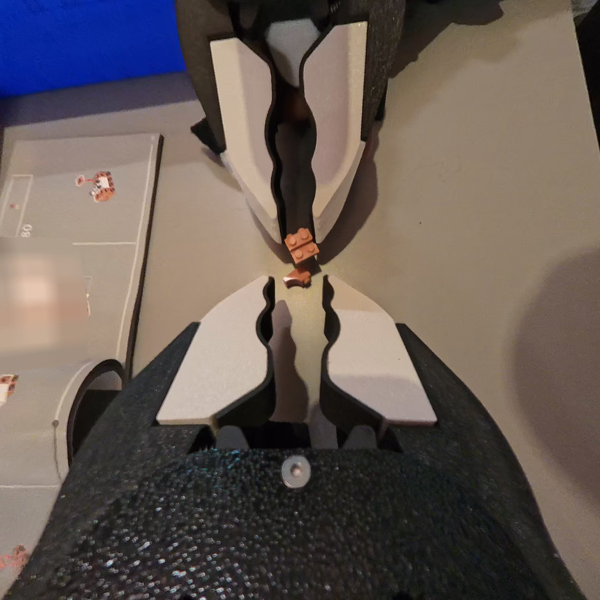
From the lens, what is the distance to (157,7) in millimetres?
172

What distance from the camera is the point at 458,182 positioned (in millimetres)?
179

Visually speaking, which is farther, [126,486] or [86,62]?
[86,62]

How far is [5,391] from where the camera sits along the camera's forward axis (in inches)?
5.25

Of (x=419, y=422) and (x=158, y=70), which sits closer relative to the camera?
(x=419, y=422)

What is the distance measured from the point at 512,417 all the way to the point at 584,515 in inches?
2.24

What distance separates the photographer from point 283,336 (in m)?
0.167

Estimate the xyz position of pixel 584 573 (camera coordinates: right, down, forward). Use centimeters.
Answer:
(14.8, 14.3, 13.1)

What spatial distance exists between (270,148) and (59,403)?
0.168 m

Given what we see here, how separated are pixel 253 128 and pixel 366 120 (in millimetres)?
53

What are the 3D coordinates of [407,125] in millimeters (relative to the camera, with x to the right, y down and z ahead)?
(82, -132, 191)

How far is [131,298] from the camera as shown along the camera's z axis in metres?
0.175

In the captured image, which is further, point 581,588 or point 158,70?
point 158,70

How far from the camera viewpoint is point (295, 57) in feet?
0.408

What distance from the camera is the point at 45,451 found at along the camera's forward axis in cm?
12.5

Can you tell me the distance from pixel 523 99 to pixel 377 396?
0.258 m

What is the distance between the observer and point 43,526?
0.135m
